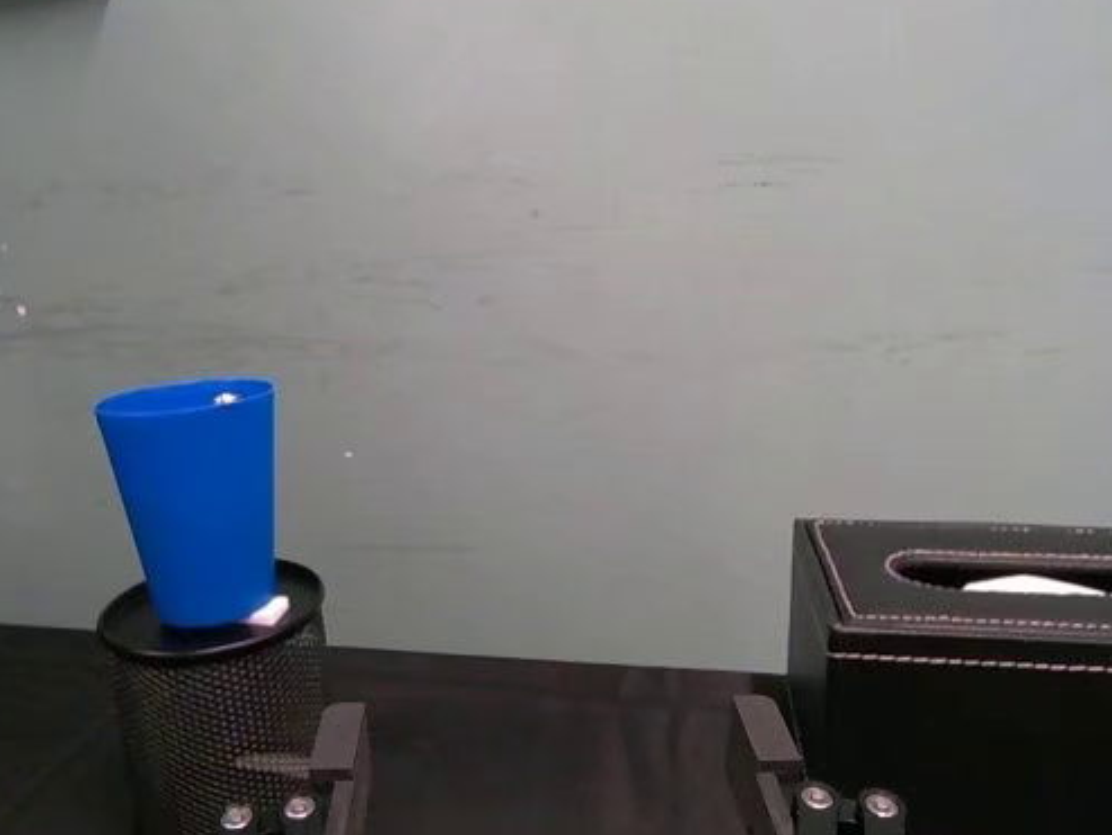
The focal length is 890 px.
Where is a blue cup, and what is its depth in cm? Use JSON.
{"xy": [192, 444], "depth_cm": 29.1}
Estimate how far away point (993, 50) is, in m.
0.643
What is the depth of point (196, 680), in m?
0.301
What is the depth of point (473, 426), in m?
0.782
